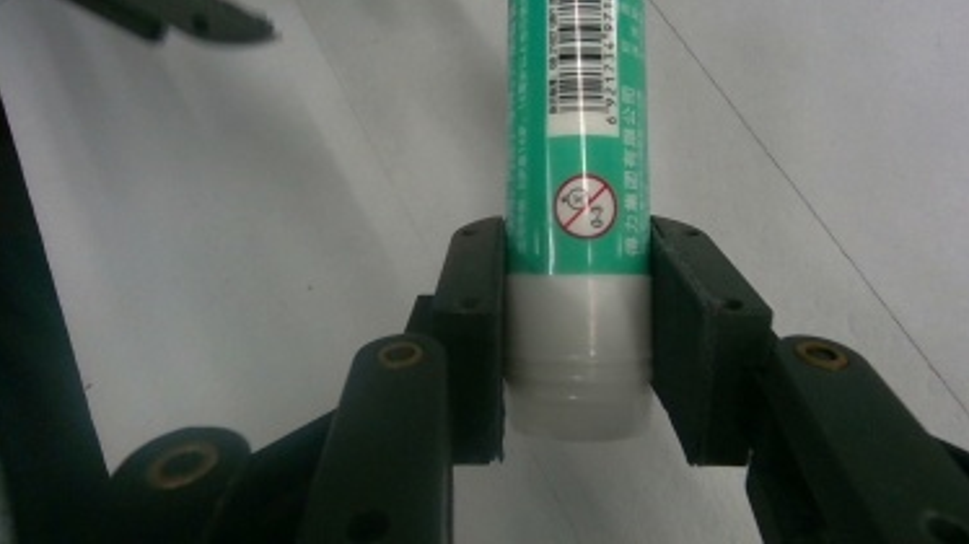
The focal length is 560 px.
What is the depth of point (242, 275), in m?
0.162
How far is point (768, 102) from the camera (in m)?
0.148
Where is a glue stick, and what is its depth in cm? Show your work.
Location: (576, 154)
Opposite edges: (509, 181), (646, 181)
Size in pixels = 646 - 509 = 137 px
True size ≈ 2.0 cm
Depth = focal length × true size / size in pixels = 560 × 2.0 / 137 = 8.2 cm
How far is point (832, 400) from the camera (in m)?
0.061
